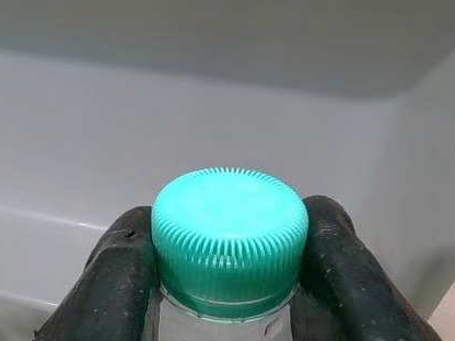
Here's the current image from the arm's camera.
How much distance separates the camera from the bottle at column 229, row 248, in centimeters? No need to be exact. That's 7 centimeters.
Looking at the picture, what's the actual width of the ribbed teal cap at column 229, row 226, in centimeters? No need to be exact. About 3 centimeters, judging by the image.
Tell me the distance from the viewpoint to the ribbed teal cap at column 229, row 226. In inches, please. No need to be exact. Its depth is about 3 inches.
